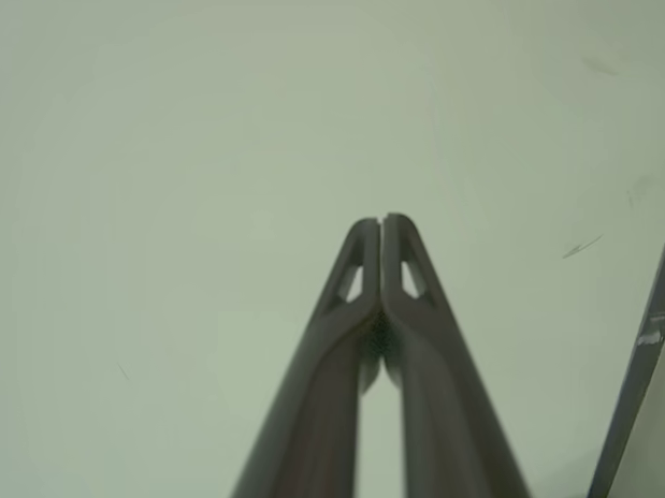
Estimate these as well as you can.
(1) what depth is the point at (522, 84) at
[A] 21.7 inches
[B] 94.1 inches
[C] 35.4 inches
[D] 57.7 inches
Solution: A
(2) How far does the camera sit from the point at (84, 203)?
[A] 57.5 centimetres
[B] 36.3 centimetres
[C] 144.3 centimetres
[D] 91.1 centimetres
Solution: A
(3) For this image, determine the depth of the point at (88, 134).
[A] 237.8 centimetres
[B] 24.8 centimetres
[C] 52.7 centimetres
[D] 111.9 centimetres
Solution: C
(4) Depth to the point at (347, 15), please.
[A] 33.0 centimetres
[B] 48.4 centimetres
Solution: B
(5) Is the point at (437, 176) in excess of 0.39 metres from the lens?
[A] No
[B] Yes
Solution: B
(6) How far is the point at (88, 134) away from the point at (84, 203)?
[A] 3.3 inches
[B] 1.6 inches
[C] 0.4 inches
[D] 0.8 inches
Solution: A
